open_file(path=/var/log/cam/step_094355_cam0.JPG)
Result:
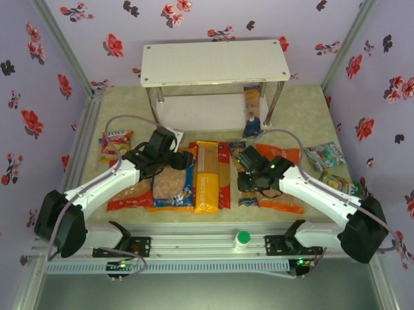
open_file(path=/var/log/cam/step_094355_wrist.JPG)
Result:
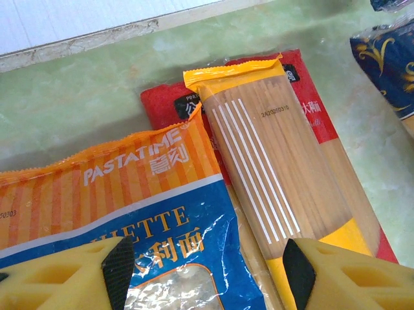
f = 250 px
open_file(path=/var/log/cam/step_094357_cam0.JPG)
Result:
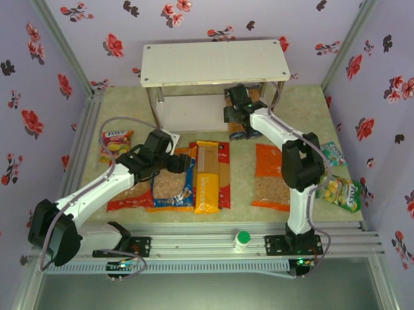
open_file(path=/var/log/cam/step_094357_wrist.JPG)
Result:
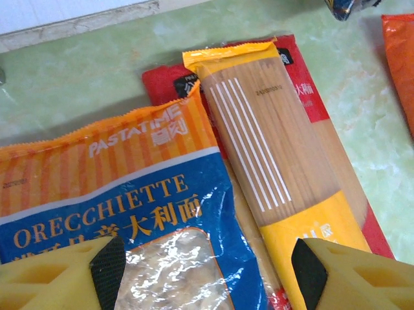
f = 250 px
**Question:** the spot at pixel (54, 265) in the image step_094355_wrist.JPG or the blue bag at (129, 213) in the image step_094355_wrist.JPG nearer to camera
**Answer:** The spot at pixel (54, 265) in the image step_094355_wrist.JPG

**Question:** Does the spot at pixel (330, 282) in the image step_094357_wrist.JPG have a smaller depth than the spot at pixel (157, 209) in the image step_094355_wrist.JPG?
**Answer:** Yes

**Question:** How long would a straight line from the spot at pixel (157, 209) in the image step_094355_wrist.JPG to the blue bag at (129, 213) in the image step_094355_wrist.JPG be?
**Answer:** Approximately 17 millimeters

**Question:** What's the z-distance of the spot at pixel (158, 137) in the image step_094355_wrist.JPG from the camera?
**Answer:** Approximately 186 millimeters

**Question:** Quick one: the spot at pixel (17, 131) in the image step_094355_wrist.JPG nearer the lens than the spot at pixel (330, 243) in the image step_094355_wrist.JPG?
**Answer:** No

